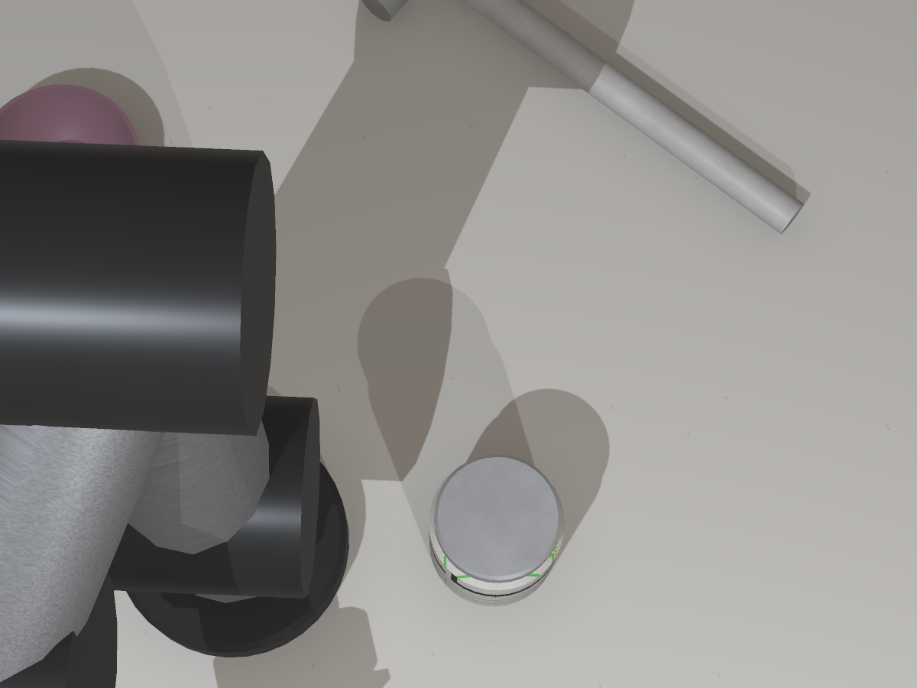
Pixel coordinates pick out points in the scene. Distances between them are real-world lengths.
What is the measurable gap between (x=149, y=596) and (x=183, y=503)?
0.859 feet

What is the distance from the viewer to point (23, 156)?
2.003 feet

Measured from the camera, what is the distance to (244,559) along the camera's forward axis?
2.831 feet

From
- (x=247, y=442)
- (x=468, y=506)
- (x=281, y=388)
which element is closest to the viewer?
(x=247, y=442)

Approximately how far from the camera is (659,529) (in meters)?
1.070

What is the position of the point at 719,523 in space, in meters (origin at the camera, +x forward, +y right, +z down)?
(1.071, 0.166, 0.114)

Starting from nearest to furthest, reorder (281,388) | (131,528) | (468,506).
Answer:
(131,528), (468,506), (281,388)

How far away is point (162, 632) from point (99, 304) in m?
0.473

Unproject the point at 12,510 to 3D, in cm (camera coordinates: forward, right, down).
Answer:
(64.3, -17.0, 6.4)

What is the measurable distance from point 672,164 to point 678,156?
1.4 cm

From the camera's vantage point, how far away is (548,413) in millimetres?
1091

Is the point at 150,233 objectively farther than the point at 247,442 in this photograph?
No

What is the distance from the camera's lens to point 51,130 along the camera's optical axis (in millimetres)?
1133

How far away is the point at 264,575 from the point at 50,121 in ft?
1.355

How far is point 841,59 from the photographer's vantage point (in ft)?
3.822

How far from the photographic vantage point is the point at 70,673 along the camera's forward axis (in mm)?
703

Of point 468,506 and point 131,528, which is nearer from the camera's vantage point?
point 131,528

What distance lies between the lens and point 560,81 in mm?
1158

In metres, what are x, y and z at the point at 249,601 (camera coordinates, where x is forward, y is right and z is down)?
(1.019, -0.127, 0.156)

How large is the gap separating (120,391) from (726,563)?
22.08 inches

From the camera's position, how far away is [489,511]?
3.198 feet

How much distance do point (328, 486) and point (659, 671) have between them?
0.773ft
